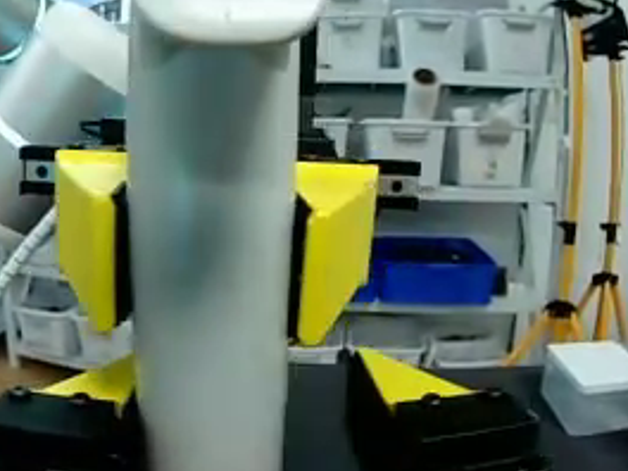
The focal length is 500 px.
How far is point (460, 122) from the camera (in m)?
1.67
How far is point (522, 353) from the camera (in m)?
1.55
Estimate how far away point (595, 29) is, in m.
1.68
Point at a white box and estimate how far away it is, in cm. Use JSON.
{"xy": [384, 139], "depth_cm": 167.1}
